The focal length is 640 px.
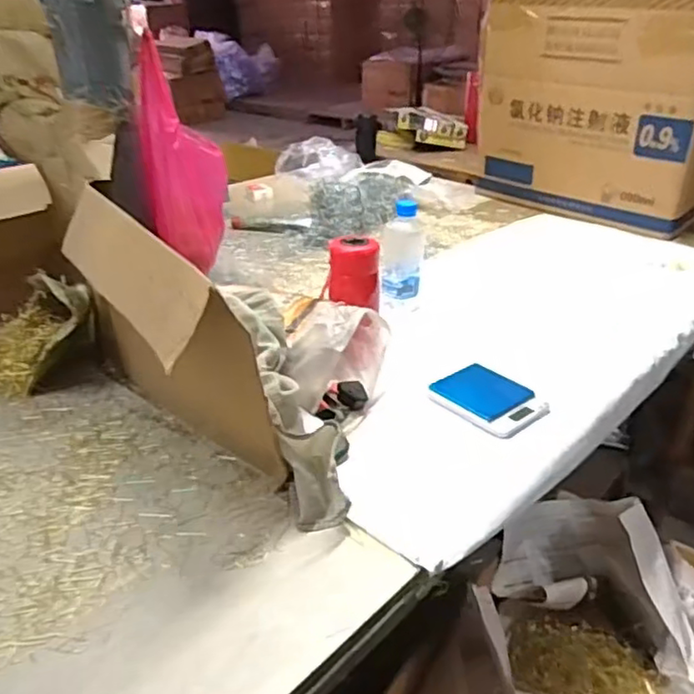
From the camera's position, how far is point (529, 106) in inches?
58.56

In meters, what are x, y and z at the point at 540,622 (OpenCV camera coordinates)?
(0.285, 0.405, 0.943)

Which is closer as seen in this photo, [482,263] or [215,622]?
[215,622]

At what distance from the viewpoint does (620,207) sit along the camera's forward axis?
1465mm

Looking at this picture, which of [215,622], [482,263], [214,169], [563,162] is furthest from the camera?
[563,162]

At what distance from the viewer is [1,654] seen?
19.62 inches

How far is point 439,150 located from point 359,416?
1.50m

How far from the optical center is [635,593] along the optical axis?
92.8cm

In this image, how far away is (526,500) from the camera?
26.03 inches

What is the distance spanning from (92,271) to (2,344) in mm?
234

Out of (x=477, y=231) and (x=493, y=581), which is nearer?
(x=493, y=581)

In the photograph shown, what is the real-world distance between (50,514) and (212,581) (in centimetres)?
19.1

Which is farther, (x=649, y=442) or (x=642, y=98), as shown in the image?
(x=649, y=442)

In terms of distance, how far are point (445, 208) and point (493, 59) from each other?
365 millimetres

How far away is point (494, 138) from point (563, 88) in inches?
9.21

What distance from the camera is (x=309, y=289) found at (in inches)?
45.55

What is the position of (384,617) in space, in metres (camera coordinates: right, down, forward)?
(0.031, 0.229, 0.543)

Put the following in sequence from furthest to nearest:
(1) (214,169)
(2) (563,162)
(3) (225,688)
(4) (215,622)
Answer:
(2) (563,162) > (1) (214,169) > (4) (215,622) > (3) (225,688)

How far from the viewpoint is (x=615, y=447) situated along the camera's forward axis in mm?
1511

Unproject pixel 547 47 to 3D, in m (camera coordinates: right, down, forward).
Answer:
(0.452, -0.674, 1.448)

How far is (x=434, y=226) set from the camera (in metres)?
1.42

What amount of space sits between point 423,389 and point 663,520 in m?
1.12

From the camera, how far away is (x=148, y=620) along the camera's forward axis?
0.52 m
